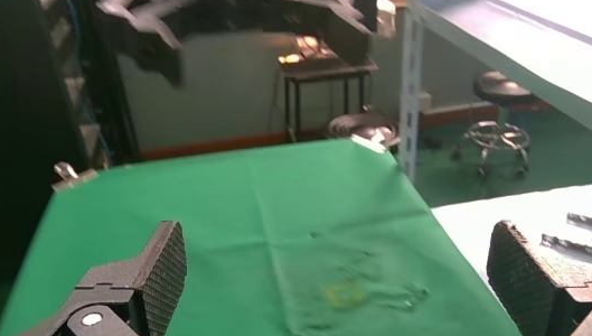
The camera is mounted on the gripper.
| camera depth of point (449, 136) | 294.1 cm. |
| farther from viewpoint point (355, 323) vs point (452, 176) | Point (452, 176). |
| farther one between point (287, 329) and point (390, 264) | Point (390, 264). |
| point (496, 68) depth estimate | 50.6 cm. |
